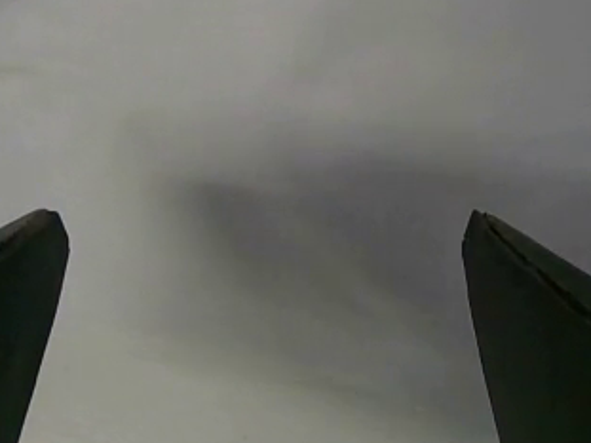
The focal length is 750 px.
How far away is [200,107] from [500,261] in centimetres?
10.6

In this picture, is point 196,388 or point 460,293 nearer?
point 460,293

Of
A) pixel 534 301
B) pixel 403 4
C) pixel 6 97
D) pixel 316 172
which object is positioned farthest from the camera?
pixel 6 97

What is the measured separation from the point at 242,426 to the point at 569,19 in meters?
0.16

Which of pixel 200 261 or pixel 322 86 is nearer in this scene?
pixel 322 86

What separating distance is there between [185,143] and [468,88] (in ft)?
0.26

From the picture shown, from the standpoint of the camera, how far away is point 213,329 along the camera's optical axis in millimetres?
233

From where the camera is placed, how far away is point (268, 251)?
216 mm

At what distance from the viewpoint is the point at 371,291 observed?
21.1 centimetres

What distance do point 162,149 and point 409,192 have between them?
7.2 cm

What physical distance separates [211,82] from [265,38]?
20mm

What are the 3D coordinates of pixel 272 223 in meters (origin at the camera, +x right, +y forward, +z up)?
(-0.006, 0.212, 0.000)

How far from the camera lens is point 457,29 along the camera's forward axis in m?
0.18

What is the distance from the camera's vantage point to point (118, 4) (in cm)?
20.0

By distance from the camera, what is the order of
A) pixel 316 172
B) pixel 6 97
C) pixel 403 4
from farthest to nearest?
pixel 6 97 → pixel 316 172 → pixel 403 4

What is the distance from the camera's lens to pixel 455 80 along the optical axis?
0.596ft

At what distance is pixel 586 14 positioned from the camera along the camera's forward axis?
16.7cm

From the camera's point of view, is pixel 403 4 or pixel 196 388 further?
pixel 196 388

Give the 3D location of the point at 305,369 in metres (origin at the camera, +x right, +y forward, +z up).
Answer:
(0.003, 0.228, -0.044)

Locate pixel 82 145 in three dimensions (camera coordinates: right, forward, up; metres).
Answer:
(-0.064, 0.221, 0.023)

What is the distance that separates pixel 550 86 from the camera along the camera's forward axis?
6.90 inches

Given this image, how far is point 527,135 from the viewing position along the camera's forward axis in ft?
0.60

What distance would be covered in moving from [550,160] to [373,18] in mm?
56
